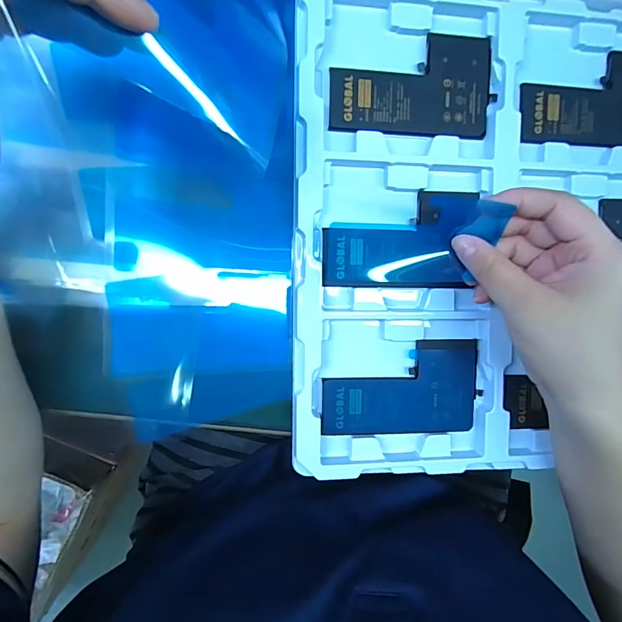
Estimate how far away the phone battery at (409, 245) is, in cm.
26.0
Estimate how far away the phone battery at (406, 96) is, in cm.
26.2
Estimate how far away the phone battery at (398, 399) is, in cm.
27.4
